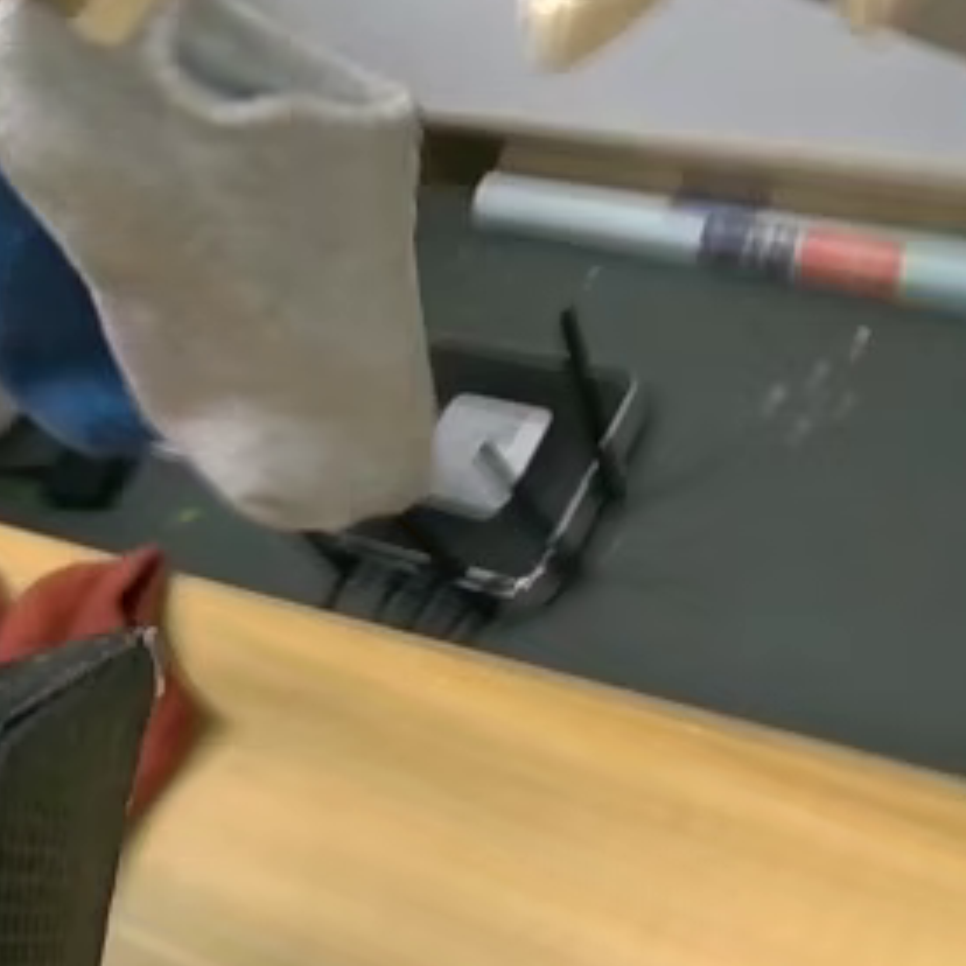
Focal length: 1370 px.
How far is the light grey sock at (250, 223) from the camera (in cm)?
30.1
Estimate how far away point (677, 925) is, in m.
0.308
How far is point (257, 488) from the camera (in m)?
0.340
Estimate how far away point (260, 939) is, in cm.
33.7
